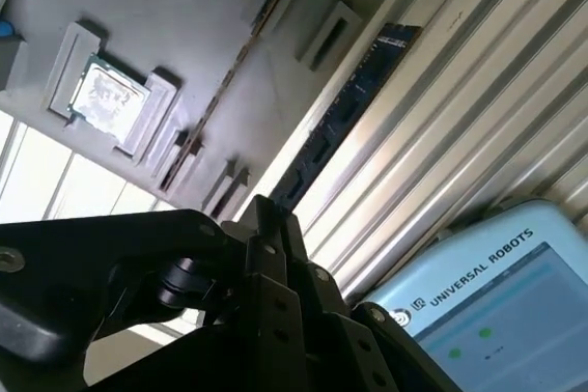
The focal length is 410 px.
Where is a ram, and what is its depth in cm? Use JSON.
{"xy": [343, 118], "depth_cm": 14.2}
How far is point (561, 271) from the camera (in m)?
0.279
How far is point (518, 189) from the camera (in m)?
0.283
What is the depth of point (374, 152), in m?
0.270
